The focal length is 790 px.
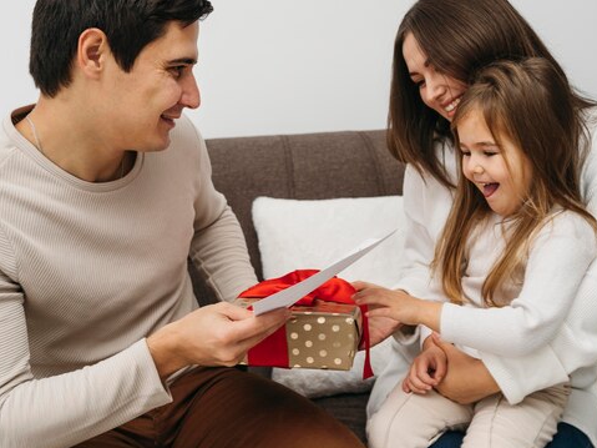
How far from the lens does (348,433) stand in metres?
1.46

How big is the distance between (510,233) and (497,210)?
0.05m

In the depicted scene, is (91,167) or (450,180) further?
(450,180)

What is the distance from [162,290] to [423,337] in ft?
1.82

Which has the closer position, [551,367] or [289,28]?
[551,367]

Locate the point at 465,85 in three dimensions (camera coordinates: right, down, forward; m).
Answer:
(0.34, -0.28, 1.61)

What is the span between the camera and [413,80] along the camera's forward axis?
1700 mm

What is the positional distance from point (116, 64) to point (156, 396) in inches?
21.9

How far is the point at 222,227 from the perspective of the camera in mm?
1798

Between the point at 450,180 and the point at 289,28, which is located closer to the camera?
the point at 450,180

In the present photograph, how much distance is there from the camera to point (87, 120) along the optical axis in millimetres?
1391

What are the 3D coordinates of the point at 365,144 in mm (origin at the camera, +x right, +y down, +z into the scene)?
(184, -218, 2156)

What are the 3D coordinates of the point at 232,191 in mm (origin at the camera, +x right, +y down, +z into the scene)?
(-172, -84, 2046)

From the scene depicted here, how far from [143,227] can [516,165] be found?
0.72 m

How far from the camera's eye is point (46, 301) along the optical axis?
1371mm

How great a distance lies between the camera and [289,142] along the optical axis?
6.99ft

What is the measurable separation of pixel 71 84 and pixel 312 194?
858 mm

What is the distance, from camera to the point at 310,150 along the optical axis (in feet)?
6.94

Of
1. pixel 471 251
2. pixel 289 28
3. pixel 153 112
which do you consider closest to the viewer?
pixel 153 112

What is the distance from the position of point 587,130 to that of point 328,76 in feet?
3.16

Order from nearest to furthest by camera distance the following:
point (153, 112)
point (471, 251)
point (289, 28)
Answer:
point (153, 112) < point (471, 251) < point (289, 28)

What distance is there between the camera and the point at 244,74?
7.56 ft

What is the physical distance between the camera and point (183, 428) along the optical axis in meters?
1.48
